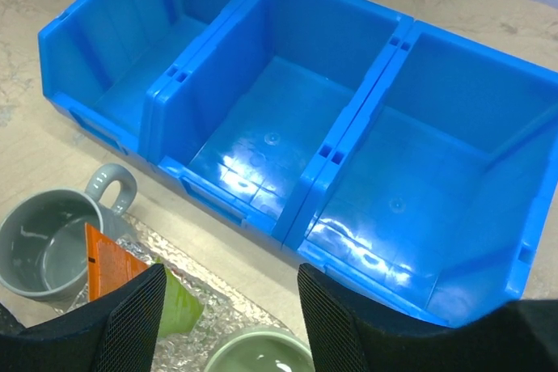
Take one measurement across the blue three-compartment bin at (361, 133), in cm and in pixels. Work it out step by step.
Actual size ≈ 45.3 cm
Edge pixels: (46, 27), (544, 217)
Size in pixels = √((544 − 46)² + (217 − 27)²) = 533 px
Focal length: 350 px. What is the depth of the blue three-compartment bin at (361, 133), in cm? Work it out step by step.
Depth = focal length × actual size ÷ size in pixels = 350 × 45.3 ÷ 533 = 29.7 cm
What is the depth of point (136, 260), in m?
0.248
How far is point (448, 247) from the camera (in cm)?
34.5
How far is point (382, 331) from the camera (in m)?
0.067
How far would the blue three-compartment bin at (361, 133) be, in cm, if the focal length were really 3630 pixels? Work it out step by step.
Depth = focal length × actual size ÷ size in pixels = 3630 × 45.3 ÷ 533 = 308.5 cm
